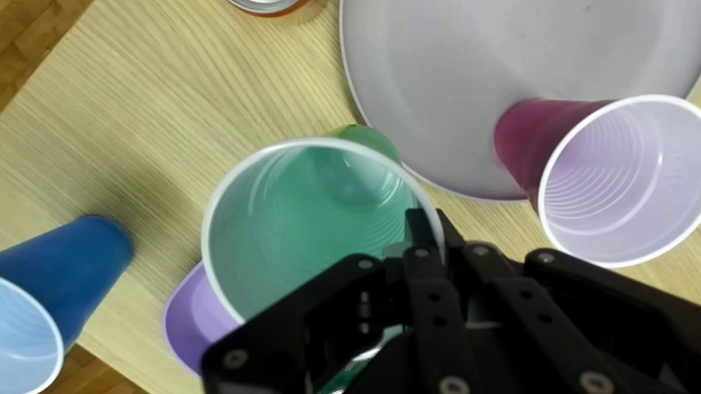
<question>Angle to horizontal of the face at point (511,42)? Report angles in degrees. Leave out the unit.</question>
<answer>0</answer>
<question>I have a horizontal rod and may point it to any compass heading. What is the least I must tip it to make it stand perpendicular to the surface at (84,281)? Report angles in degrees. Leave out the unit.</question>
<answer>11</answer>
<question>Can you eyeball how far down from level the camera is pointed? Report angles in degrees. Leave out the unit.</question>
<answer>69</answer>
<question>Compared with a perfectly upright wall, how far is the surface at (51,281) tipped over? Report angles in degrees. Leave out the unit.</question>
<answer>12</answer>
